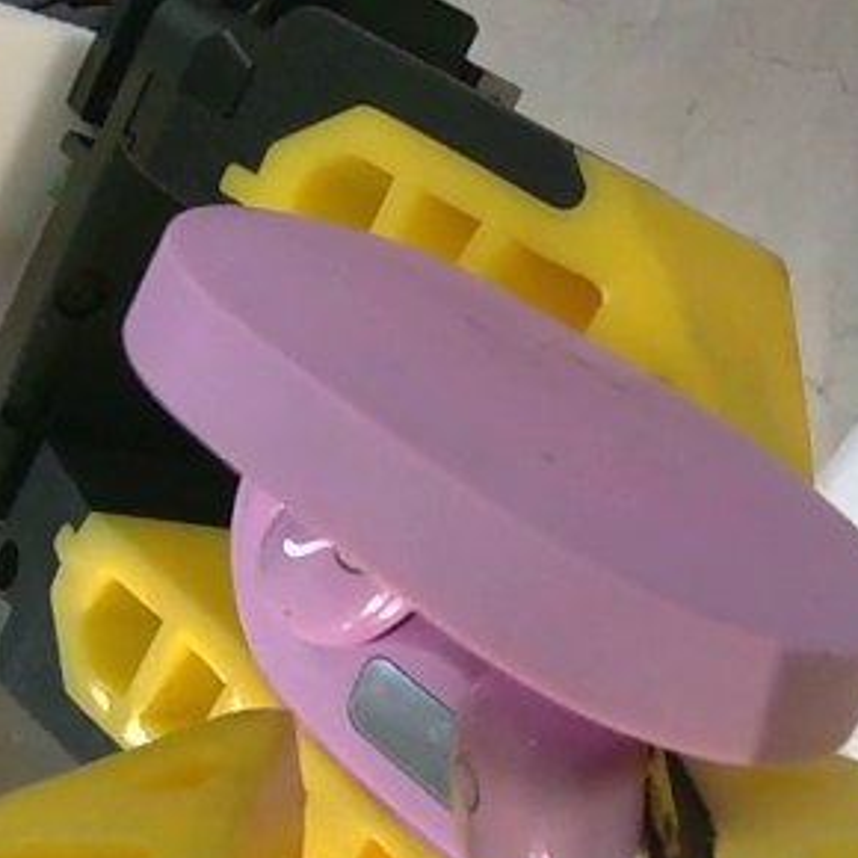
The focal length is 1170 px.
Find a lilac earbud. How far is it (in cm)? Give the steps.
Position in the image: (545, 785)
Endpoints: (454, 797), (643, 797)
Span in pixels = 643 - 454 = 189 px
True span ≈ 1.6 cm
Depth = focal length * true span / span in pixels = 1170 * 1.6 / 189 = 9.9 cm
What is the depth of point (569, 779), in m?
0.090
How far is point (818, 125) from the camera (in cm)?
37.1
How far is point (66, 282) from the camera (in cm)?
13.8
